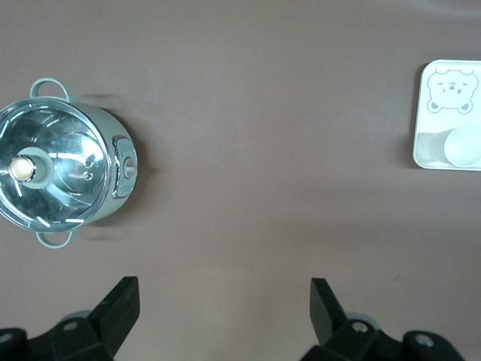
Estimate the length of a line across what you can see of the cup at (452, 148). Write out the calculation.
Real size ≈ 6.3 cm
Edge pixels: (452, 129), (452, 164)
Size in pixels = 164 − 129 = 35 px
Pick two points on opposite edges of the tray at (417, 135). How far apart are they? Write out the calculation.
Real size ≈ 22.5 cm
Edge pixels: (446, 59), (446, 169)
Size in pixels = 169 − 59 = 110 px
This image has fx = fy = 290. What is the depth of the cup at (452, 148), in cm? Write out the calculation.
Depth = focal length × real size ÷ size in pixels = 290 × 6.3 ÷ 35 = 52.2 cm
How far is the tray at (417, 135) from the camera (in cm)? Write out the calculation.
Depth = focal length × real size ÷ size in pixels = 290 × 22.5 ÷ 110 = 59.3 cm
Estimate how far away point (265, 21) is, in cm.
60.0
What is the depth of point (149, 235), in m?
0.662
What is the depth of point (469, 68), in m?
0.591
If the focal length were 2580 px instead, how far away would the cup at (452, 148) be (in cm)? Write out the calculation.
Depth = focal length × real size ÷ size in pixels = 2580 × 6.3 ÷ 35 = 464.4 cm
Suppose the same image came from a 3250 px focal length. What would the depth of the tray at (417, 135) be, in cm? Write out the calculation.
Depth = focal length × real size ÷ size in pixels = 3250 × 22.5 ÷ 110 = 664.8 cm
